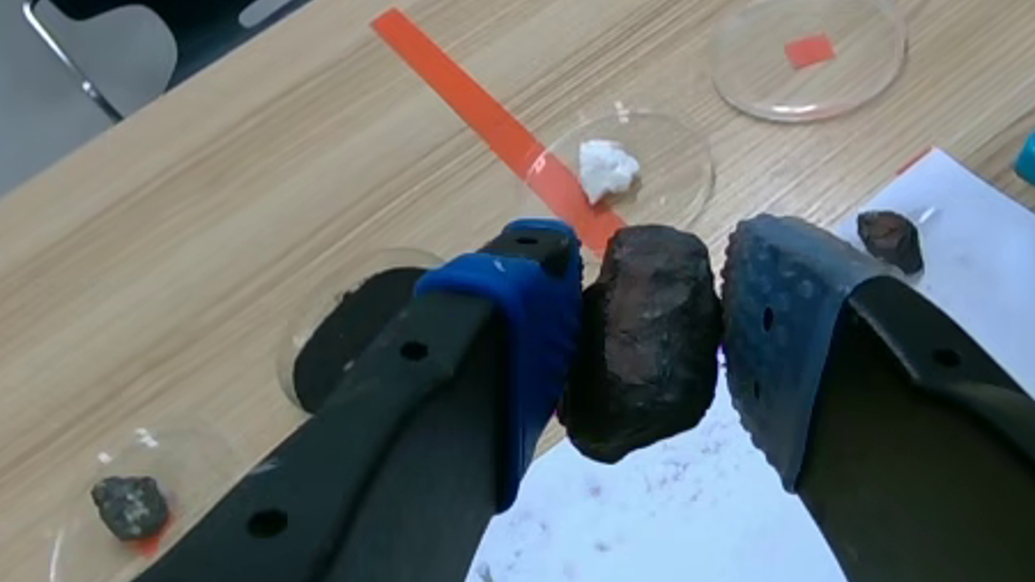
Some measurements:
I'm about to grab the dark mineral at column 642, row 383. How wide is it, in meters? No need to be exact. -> 0.02
